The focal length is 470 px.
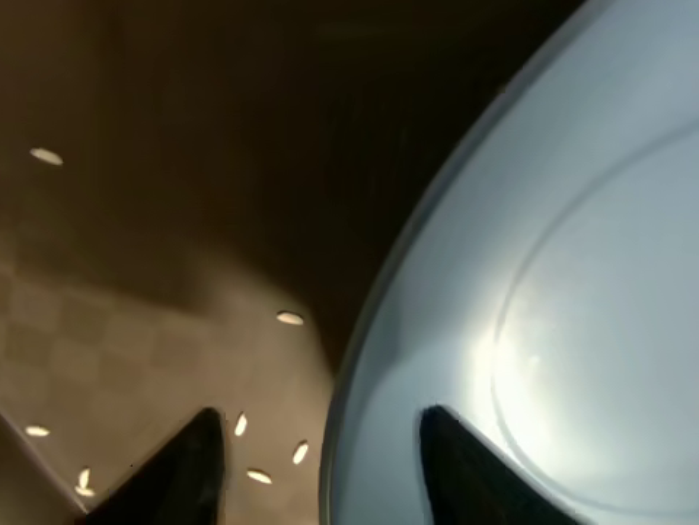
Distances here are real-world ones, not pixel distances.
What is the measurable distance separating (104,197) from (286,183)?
0.042 metres

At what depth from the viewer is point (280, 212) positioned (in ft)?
0.350

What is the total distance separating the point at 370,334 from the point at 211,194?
1.91 inches

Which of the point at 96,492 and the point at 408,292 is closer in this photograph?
the point at 408,292

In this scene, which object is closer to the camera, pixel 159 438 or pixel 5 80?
pixel 5 80

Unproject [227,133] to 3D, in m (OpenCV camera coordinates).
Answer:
(-0.026, -0.028, 0.100)

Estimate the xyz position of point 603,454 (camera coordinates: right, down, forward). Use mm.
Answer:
(69, 52, 131)

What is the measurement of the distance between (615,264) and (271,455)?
10.1cm

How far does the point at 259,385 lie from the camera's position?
0.124m

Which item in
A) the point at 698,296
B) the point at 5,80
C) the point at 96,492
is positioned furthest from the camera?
the point at 96,492

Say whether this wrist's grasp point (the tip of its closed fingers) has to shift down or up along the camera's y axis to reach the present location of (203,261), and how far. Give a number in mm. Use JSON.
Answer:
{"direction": "up", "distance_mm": 34}

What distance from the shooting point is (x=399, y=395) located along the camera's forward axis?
0.384ft

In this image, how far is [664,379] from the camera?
0.404 ft

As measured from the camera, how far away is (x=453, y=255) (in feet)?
0.351

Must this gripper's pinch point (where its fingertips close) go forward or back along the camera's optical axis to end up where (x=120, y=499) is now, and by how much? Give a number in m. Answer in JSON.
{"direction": "back", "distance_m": 0.037}

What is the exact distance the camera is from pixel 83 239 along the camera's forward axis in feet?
0.352

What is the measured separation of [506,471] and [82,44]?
0.357 feet

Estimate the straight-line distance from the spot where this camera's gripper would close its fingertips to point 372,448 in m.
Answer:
0.031

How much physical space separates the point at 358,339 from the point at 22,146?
0.088 meters

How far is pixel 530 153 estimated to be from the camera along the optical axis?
0.329ft

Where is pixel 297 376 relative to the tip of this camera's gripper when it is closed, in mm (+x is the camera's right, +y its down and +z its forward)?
(-7, -4, 28)

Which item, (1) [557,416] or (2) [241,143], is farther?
(1) [557,416]

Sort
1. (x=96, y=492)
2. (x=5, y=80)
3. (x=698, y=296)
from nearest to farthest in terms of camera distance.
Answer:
(x=5, y=80) → (x=698, y=296) → (x=96, y=492)

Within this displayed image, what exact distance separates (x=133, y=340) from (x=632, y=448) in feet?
0.445

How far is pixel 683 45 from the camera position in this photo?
0.094m

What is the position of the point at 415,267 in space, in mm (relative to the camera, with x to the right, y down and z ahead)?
(15, 1, 107)

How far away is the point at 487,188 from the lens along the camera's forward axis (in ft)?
0.336
